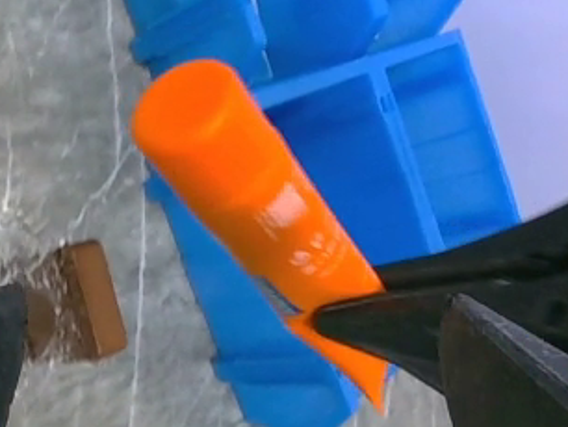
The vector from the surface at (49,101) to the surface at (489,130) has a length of 38.2 cm.
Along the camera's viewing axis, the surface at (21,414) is 40.4 cm out.
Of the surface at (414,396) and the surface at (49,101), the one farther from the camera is the surface at (414,396).
